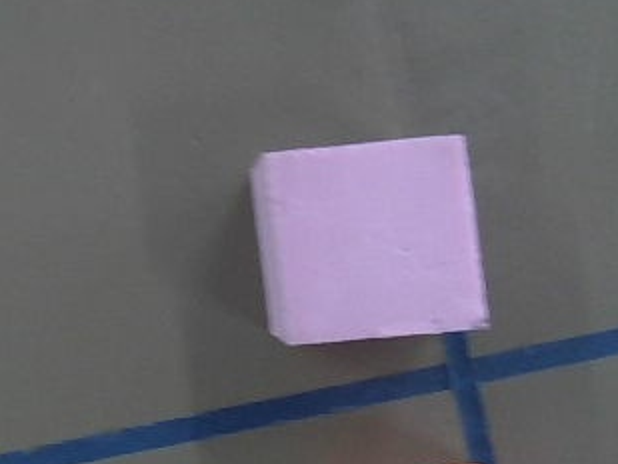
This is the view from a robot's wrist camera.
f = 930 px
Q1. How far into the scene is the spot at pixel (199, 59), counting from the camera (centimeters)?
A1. 37.2 centimeters.

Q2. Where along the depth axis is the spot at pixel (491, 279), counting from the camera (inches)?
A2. 14.9 inches.

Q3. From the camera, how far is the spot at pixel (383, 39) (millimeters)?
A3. 380 millimeters.

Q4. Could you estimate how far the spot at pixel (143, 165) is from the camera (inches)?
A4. 14.4 inches.

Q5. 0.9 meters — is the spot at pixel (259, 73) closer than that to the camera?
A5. Yes.

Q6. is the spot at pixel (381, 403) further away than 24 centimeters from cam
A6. Yes.

